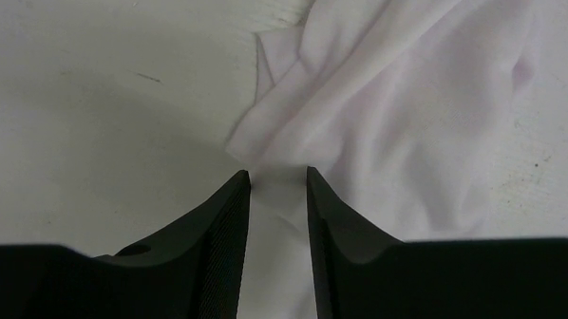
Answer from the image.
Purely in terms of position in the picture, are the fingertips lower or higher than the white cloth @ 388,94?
In the picture, the fingertips appear lower than the white cloth @ 388,94.

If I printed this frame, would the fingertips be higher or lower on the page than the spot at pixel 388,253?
In the frame, the fingertips appear higher than the spot at pixel 388,253.

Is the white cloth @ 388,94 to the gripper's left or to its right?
Right!

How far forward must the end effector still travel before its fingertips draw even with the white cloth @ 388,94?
The white cloth @ 388,94 is 0.023 m ahead.

